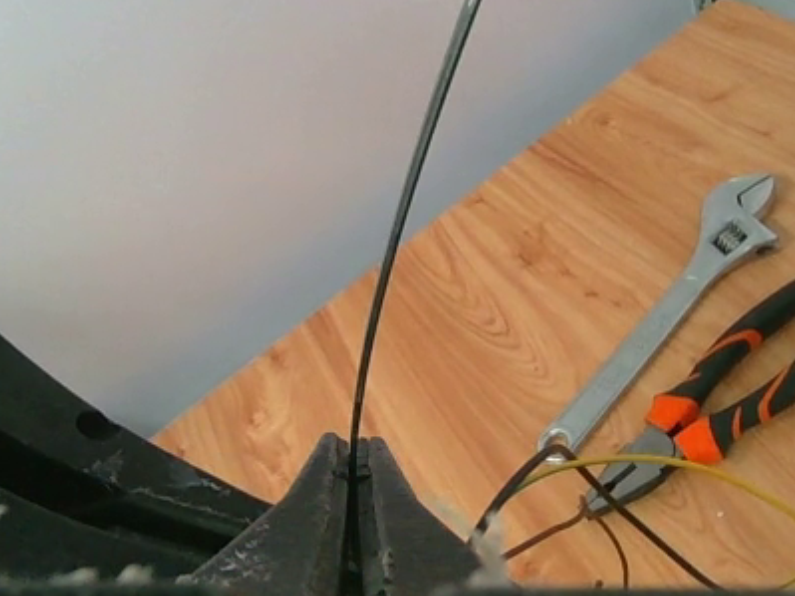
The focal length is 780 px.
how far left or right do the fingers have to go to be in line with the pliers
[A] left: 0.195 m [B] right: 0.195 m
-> B
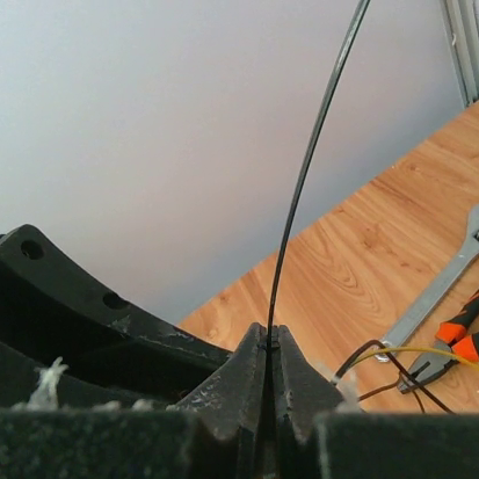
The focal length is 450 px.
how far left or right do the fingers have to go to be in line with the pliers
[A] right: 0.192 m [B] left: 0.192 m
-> A
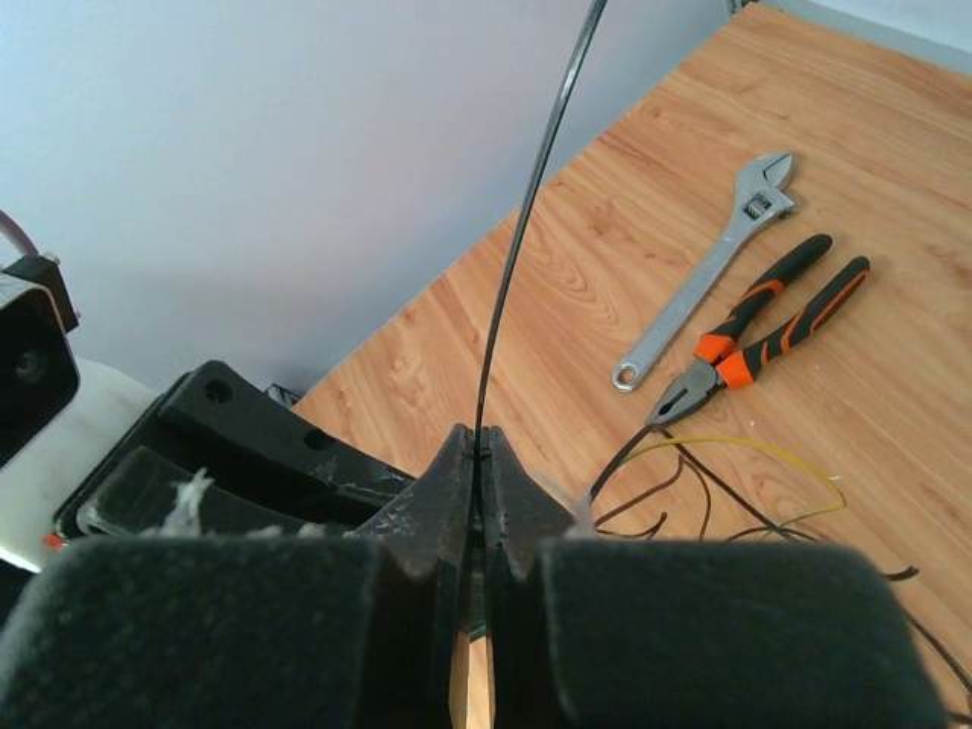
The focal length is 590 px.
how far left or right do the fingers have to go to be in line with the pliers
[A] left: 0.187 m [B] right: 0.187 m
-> B
